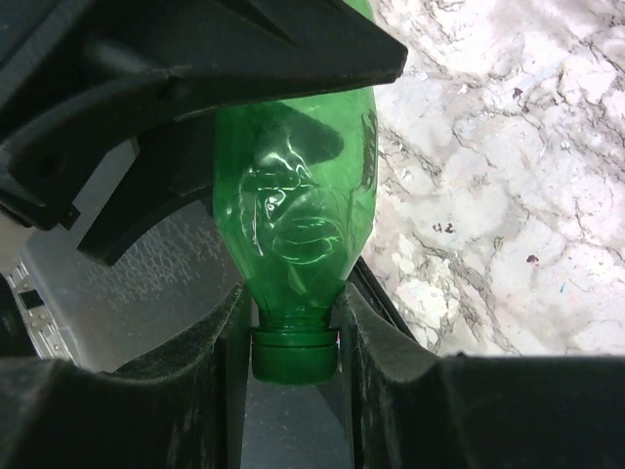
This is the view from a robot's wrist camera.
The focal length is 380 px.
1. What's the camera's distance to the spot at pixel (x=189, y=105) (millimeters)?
101 mm
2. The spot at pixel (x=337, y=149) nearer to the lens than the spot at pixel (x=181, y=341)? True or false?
False
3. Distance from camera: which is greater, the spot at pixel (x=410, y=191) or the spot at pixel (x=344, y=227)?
The spot at pixel (x=410, y=191)
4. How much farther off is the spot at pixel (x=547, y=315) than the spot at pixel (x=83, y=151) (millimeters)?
268 mm
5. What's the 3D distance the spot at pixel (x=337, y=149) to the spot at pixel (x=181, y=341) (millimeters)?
77 mm
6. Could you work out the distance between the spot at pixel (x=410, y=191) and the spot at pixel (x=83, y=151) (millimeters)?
337 mm
